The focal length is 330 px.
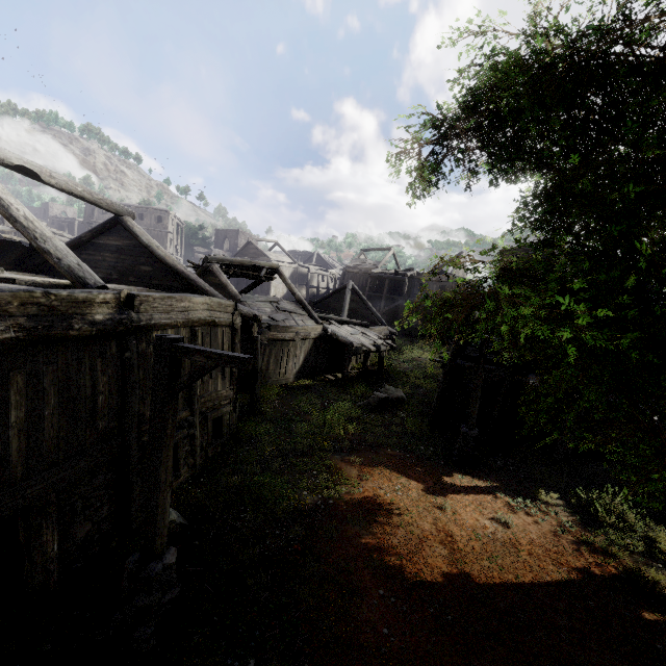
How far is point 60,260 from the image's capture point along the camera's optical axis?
6582 mm

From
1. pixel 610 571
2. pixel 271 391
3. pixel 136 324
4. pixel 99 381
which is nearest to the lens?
pixel 99 381

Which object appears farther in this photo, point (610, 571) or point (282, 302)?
point (282, 302)

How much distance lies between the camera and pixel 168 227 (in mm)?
45375

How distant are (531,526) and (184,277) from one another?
1275cm

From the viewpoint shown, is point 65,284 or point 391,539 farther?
point 391,539

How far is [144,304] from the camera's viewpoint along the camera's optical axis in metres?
7.18

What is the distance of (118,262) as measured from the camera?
1177 centimetres

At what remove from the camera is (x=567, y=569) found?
770cm

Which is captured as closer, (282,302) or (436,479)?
(436,479)

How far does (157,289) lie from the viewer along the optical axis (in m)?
11.5

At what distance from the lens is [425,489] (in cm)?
1026

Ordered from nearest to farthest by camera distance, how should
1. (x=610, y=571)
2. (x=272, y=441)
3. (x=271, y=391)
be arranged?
(x=610, y=571)
(x=272, y=441)
(x=271, y=391)

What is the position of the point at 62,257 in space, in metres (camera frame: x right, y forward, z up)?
(-5.36, 6.61, 1.50)

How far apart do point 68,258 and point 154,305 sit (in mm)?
1752

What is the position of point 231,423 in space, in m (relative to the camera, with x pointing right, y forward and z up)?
(-3.60, 11.80, -3.19)

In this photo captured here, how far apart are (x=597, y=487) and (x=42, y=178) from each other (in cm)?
1947

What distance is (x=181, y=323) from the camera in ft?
27.5

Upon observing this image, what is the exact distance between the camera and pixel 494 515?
30.8ft

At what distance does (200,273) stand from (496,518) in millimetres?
17821

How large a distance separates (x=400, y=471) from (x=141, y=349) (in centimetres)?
862

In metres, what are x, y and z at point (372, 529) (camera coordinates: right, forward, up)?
(0.97, 8.27, -4.87)

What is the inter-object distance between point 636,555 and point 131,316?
1311 centimetres
